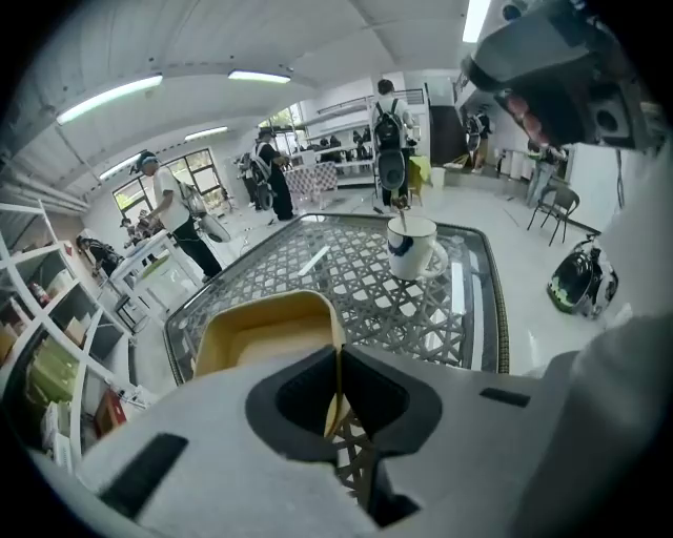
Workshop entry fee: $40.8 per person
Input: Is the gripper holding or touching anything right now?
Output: It seems to have the edge of the yellowish open container between its jaws.
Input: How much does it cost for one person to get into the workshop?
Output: $40.8
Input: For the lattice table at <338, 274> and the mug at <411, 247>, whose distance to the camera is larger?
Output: The lattice table
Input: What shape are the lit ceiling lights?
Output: Long, straight bars
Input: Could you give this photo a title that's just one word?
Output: Workshop
